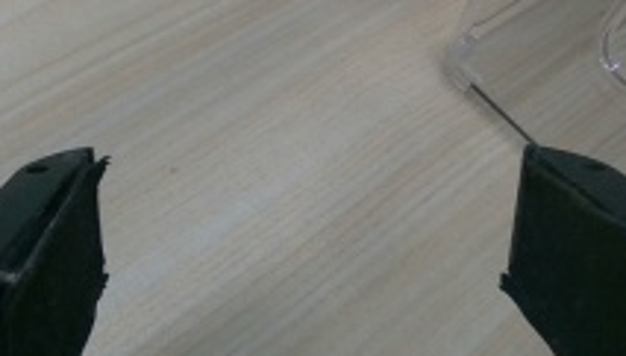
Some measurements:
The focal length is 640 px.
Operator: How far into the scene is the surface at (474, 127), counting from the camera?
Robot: 179 millimetres
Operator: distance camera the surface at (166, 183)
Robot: 155 millimetres
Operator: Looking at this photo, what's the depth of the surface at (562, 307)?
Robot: 89 millimetres
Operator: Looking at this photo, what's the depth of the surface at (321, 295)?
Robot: 149 millimetres
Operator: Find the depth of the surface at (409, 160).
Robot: 170 millimetres
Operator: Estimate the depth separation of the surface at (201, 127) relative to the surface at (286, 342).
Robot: 23 millimetres
